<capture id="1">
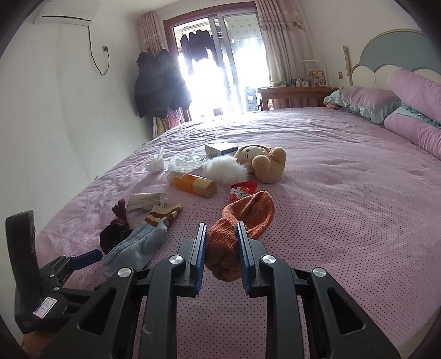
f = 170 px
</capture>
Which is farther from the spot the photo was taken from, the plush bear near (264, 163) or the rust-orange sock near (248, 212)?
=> plush bear
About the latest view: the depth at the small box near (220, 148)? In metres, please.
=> 0.43
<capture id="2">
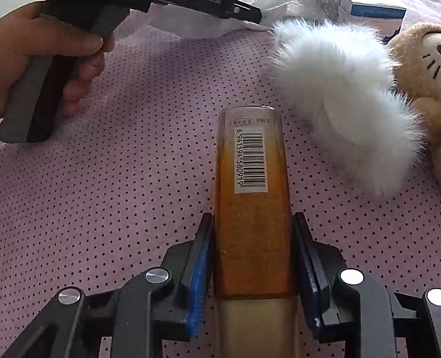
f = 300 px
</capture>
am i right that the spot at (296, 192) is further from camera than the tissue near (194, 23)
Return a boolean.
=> False
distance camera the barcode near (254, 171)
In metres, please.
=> 0.11
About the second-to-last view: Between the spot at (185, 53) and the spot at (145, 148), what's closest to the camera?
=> spot at (145, 148)
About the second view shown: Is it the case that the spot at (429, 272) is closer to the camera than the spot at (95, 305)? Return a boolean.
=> False
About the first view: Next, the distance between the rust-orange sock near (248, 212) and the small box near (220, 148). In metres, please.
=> 0.30
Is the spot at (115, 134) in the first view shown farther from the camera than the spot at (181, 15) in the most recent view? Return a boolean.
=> True
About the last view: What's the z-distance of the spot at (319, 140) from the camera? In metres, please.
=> 0.14
